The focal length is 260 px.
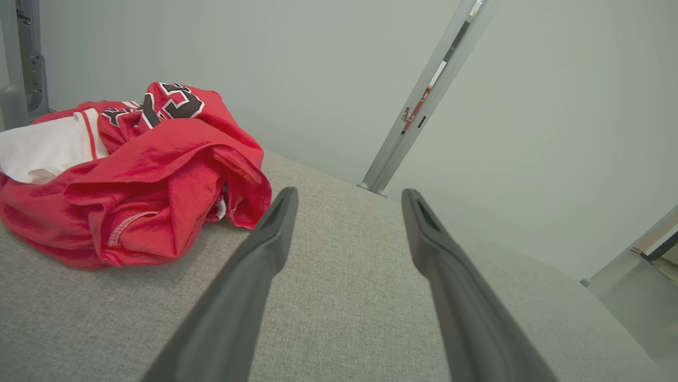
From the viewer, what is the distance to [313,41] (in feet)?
2.01

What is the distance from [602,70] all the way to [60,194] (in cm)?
102.0

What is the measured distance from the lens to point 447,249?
7.5 cm

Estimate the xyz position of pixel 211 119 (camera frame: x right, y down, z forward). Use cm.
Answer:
(-13.2, -6.7, 26.7)

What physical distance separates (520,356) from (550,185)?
0.95 m

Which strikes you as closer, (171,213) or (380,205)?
(171,213)

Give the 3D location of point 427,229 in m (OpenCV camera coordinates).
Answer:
(0.029, 0.015, 0.083)

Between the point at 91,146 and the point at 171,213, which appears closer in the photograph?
the point at 171,213

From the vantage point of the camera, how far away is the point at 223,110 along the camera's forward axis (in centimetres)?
30.9

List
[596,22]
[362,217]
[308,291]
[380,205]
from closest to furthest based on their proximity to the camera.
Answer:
1. [308,291]
2. [362,217]
3. [380,205]
4. [596,22]

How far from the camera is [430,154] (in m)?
0.74

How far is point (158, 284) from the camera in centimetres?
19.8

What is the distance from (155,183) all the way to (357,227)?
24.3 centimetres

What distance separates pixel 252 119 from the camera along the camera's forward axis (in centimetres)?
70.9

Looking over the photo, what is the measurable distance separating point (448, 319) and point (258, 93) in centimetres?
71.0

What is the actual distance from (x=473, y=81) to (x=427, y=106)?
12.2 cm

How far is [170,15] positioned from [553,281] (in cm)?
103.9

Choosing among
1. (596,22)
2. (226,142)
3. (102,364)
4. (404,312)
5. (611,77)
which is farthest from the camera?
(611,77)

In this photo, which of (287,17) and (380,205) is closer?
(380,205)

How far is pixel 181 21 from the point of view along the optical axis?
59.8 centimetres

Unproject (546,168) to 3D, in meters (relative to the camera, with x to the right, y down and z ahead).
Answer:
(0.621, -0.043, 0.746)

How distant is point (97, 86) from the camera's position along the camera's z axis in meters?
0.67

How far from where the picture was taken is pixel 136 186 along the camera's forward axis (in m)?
0.19
